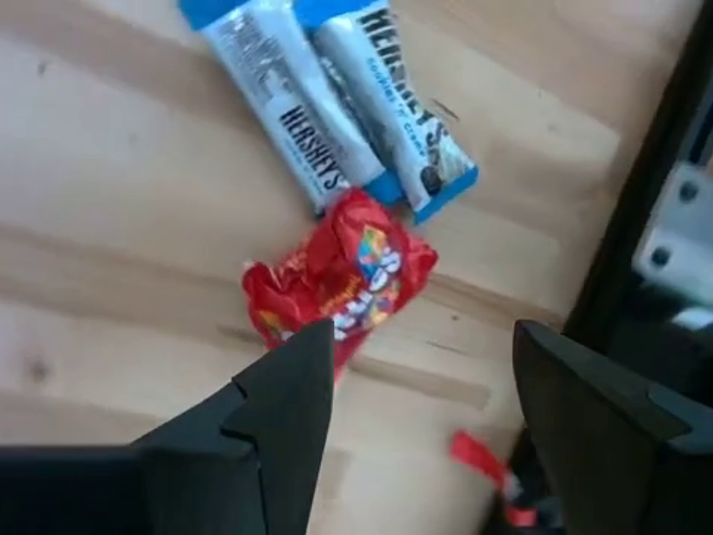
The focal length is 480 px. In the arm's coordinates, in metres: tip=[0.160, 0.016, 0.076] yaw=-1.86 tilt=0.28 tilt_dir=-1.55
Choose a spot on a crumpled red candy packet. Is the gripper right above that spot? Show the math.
Crumpled red candy packet: at (342, 283)
Going straight down, the gripper lands at: (373, 270)
Error right in the picture ≈ -0.011 m
Error up in the picture ≈ -0.004 m
Picture right, in the arm's axes = (cos(yaw), sin(yaw)) = (cos(-1.86), sin(-1.86)) = (-0.285, -0.958)
Picture up, in the arm's axes = (-sin(yaw), cos(yaw)) = (0.958, -0.285)
Move = error right × picture right + error up × picture up = -0.011 × (-0.285, -0.958) + (-0.004) × (0.958, -0.285) = (-0.001, 0.012) m
Target = tip + move = (0.160, 0.016) + (-0.001, 0.012) = (0.159, 0.028) m
Length of the move = √((-0.001)² + 0.012²) = 0.012 m
Lined up (within 0.02 m)? 0.012 < 0.02, so yes
